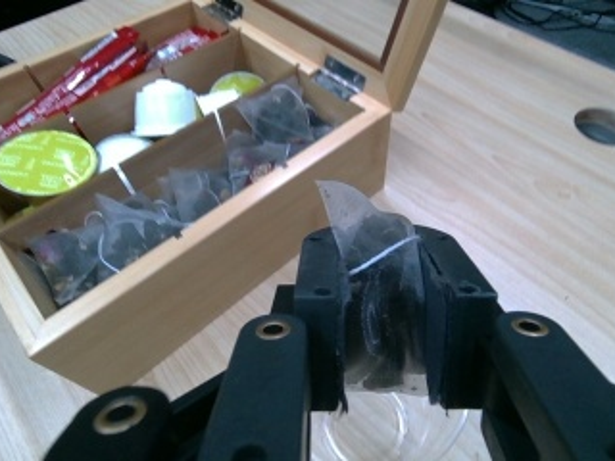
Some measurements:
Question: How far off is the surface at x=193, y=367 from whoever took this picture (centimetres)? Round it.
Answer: 25 cm

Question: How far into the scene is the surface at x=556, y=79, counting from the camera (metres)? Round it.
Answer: 0.39 m

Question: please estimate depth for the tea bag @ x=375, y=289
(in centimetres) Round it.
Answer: 9 cm

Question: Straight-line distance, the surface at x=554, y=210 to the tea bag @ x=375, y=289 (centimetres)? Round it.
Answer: 27 cm

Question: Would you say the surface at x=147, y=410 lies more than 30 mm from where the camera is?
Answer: yes

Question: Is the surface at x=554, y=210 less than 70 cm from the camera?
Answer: yes

